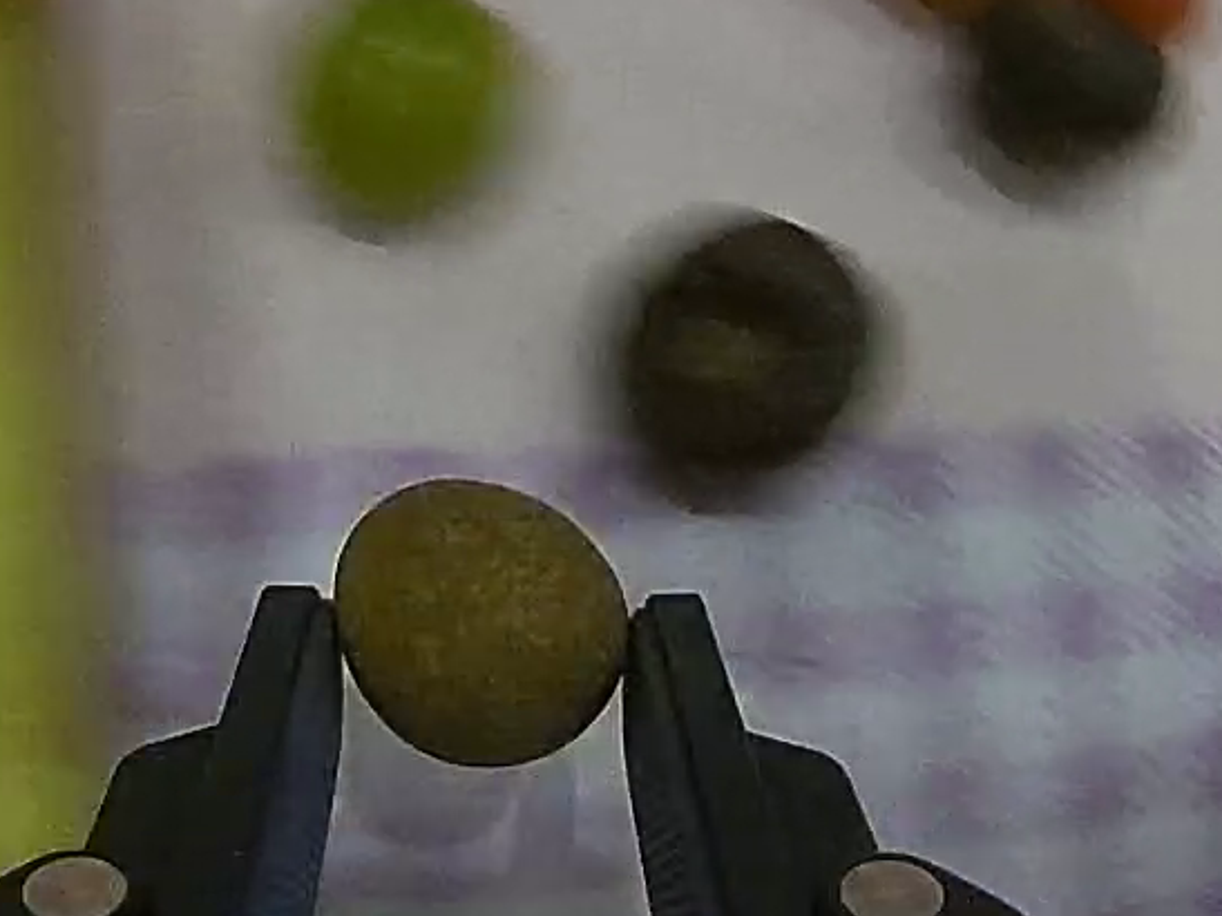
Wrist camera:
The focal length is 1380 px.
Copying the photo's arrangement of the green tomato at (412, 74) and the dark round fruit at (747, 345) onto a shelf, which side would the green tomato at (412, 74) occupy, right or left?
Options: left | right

left

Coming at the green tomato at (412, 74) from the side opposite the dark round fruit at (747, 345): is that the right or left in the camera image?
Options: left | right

left

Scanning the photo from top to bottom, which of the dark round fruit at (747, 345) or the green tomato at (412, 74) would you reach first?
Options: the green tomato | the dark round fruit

the green tomato

